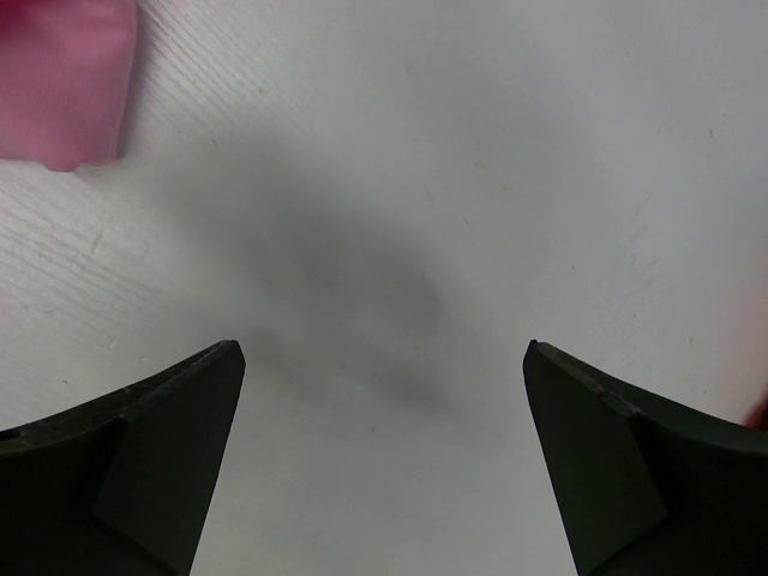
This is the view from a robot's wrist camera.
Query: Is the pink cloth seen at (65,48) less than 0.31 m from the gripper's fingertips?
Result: Yes.
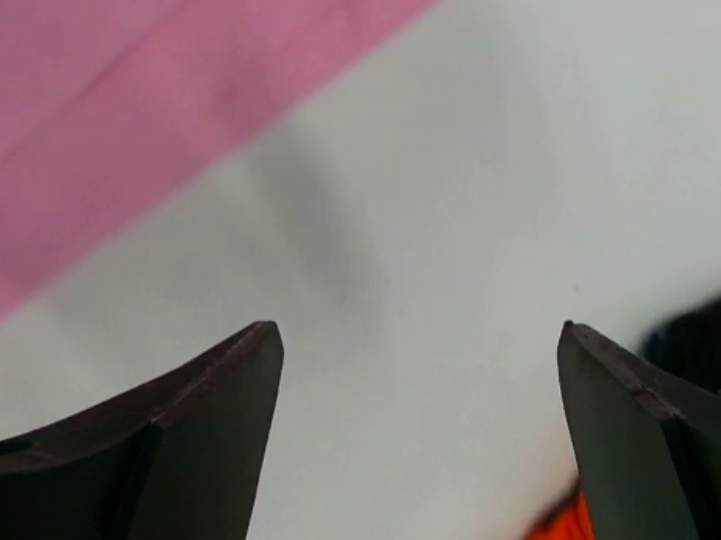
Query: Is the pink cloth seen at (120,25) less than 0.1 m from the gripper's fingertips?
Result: No.
